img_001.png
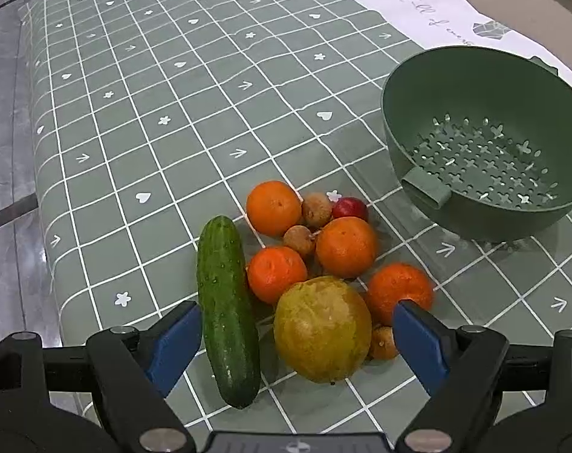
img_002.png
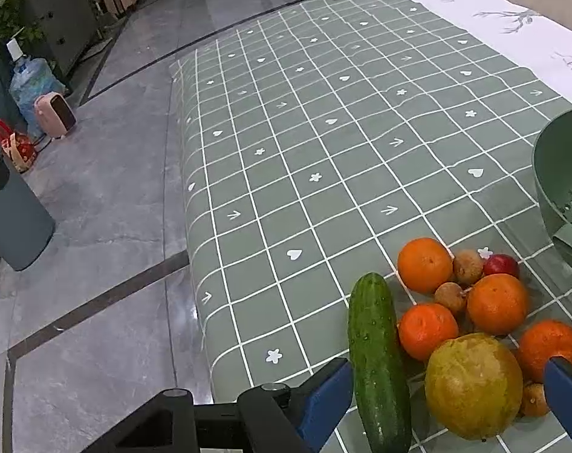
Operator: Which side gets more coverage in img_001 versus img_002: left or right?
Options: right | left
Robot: right
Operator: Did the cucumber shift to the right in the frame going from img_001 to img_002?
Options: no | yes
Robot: yes
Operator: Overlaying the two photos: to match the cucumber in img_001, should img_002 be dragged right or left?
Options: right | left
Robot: left
